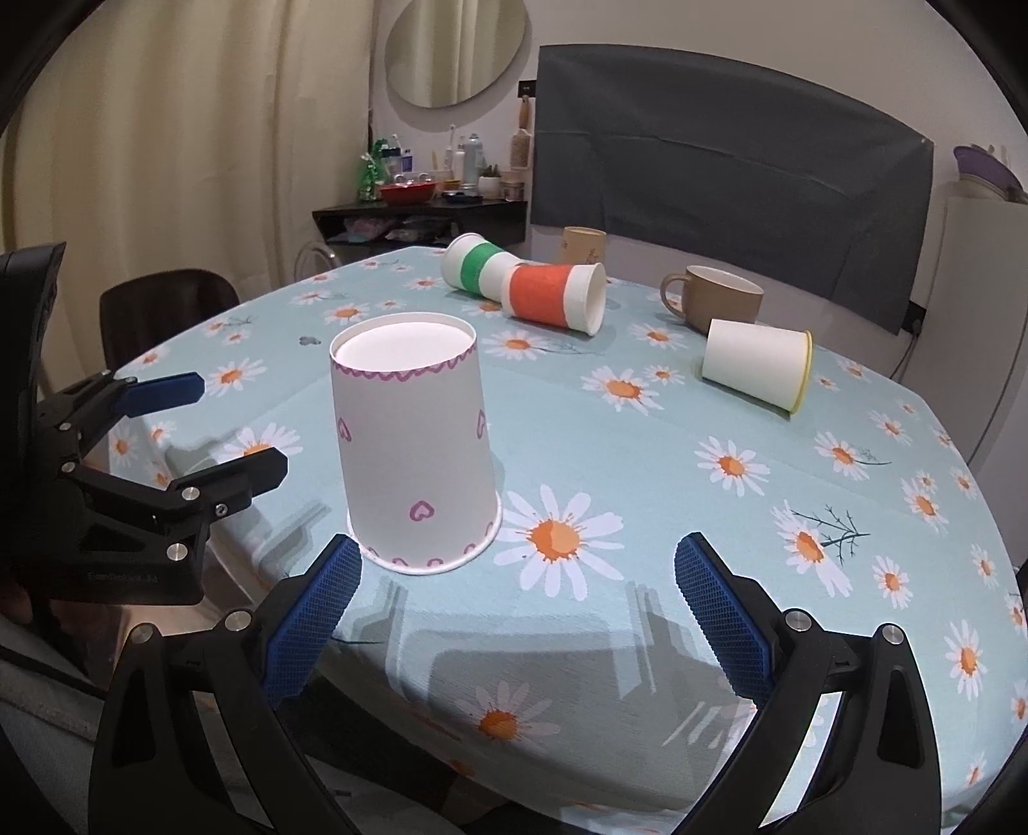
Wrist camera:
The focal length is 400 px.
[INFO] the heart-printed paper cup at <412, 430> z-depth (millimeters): 125
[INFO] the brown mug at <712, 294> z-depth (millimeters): 372
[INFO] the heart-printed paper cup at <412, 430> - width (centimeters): 5.7
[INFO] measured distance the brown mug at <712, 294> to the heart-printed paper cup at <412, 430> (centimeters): 38.0
